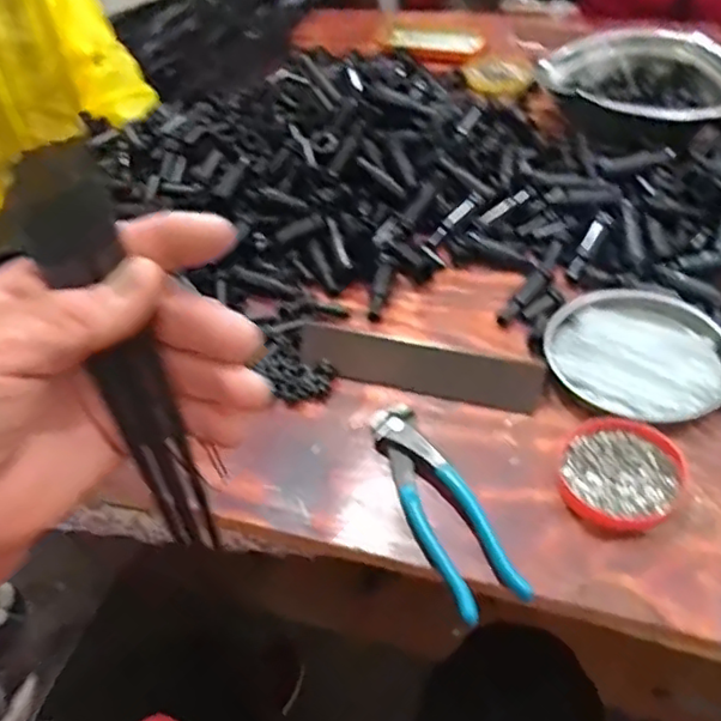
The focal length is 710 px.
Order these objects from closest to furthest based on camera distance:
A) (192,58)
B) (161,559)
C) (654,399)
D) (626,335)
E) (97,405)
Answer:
(97,405) → (654,399) → (626,335) → (192,58) → (161,559)

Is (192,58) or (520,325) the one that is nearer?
(520,325)

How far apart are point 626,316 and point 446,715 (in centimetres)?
36.1

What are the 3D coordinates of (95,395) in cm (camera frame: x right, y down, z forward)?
(-9.7, 1.3, 25.9)

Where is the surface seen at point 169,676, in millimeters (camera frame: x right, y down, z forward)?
(-326, 539, 1192)

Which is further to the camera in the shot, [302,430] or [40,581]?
[40,581]

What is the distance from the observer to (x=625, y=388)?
530 millimetres

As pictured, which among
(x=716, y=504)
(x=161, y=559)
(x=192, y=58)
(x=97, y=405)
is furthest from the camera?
(x=161, y=559)

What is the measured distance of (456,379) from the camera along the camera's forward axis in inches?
21.81

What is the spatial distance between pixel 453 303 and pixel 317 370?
0.468 feet

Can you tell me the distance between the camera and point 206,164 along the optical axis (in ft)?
2.319

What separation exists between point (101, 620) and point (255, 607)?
0.896ft

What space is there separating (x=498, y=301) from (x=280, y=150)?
0.919 ft

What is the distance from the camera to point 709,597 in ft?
1.337

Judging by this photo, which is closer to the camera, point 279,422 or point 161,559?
point 279,422

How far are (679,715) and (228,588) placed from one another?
0.780 meters

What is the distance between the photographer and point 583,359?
55.6 centimetres

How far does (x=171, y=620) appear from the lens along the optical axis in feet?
4.022

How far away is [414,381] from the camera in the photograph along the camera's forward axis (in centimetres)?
56.1

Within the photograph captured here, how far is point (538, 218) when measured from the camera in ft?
2.178

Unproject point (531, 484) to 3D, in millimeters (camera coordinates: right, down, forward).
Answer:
(117, 85, 482)

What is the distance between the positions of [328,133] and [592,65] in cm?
36.5

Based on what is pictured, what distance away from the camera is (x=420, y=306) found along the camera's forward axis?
620mm
